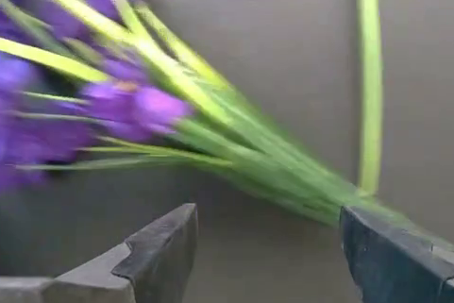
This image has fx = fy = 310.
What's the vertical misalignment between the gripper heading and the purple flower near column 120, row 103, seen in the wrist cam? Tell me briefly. It's 3.9 centimeters up.
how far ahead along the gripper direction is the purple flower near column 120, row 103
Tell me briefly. Looks like 1.9 centimeters.
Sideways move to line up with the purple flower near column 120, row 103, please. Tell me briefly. 5.7 centimeters to the left or so.
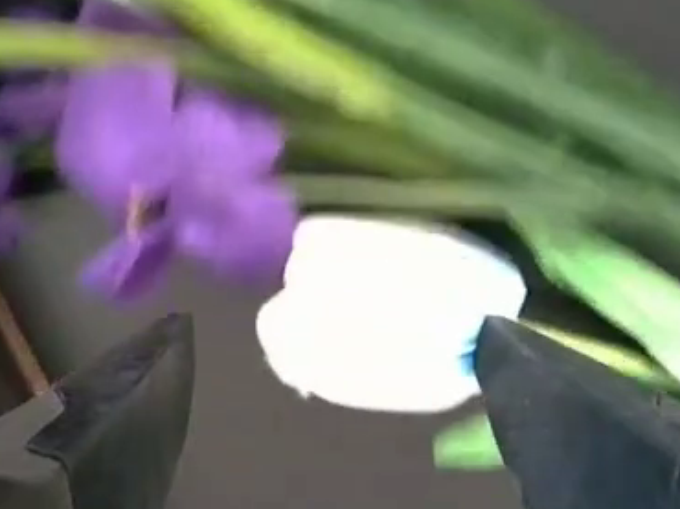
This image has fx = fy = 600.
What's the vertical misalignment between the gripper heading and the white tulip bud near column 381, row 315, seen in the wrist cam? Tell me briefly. It's 1.2 centimeters up.
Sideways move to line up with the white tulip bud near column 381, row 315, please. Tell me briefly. 0.5 centimeters to the right or so.
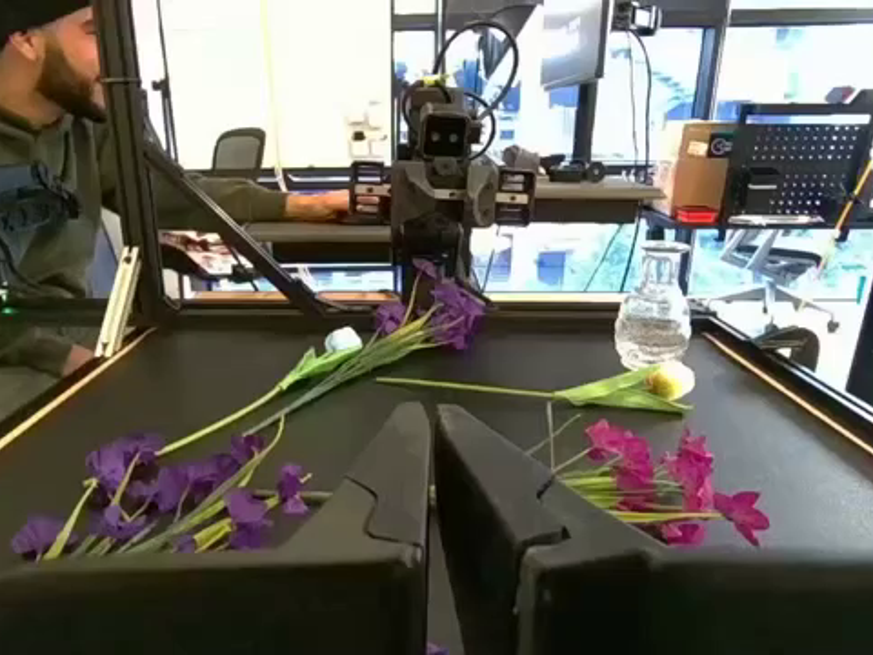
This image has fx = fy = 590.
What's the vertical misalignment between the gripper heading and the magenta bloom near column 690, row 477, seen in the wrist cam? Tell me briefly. It's 16.7 centimeters down.
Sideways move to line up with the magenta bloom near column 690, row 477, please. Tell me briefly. 18.4 centimeters to the right or so.
